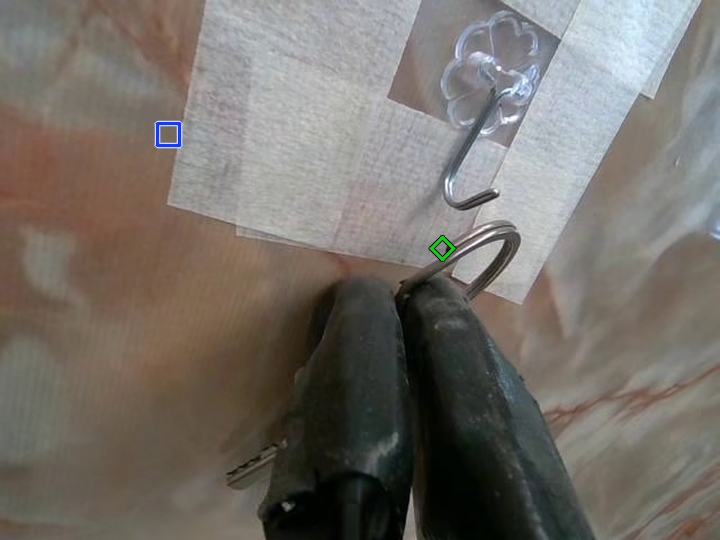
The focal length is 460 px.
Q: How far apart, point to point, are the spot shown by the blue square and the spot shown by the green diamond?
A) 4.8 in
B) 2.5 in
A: B
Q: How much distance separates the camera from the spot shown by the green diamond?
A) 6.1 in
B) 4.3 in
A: B
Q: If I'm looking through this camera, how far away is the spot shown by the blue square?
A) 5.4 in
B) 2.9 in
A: B
